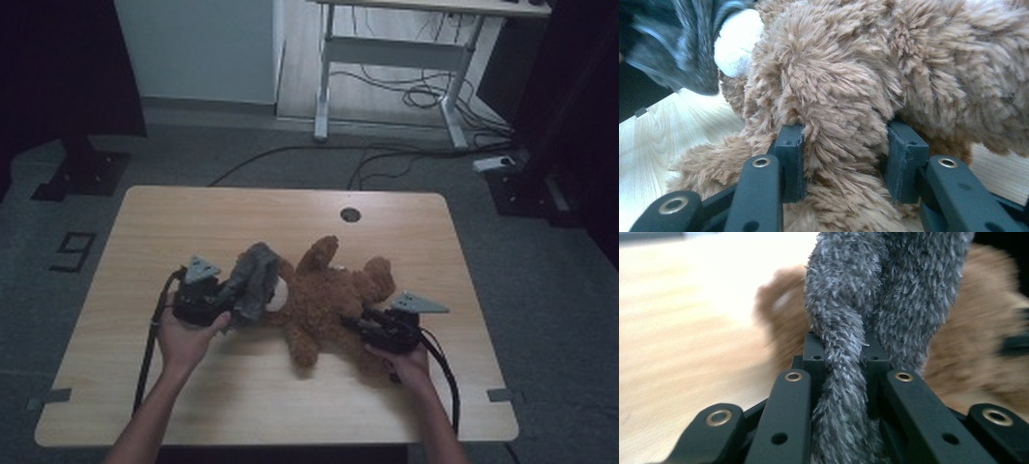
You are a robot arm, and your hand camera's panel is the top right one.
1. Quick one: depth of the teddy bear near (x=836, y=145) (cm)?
Maybe 8.0cm.
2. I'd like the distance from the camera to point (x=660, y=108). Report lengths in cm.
Roughly 43.4cm.
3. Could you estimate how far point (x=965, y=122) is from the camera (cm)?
7.7cm.
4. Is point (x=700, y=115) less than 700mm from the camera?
Yes.
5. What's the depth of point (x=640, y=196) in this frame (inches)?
Somewhere near 8.7in.
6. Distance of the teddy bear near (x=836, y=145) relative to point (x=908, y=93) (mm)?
The distance is about 34mm.
